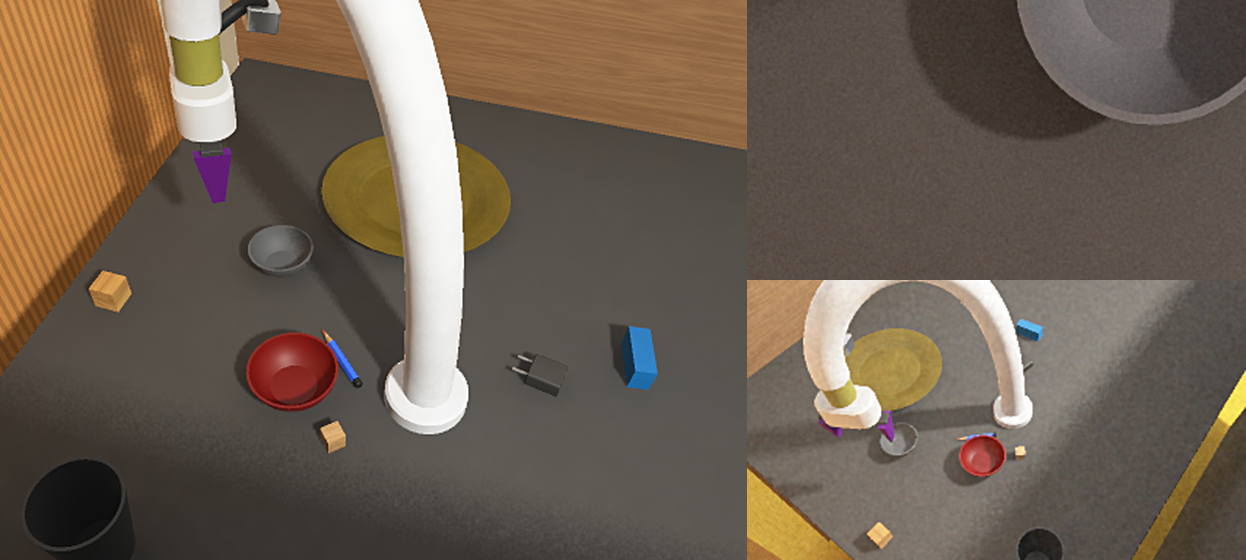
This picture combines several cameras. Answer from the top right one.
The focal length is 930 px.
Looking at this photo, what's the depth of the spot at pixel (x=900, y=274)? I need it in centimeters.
31.4 cm.
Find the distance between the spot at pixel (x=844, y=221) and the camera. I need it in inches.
12.3 in.
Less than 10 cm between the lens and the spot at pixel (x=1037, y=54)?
No.
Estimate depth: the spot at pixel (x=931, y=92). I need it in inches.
11.9 in.
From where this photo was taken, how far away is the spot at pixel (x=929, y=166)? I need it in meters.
0.307 m.
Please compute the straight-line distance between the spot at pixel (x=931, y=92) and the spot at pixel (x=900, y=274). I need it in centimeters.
6.2 cm.
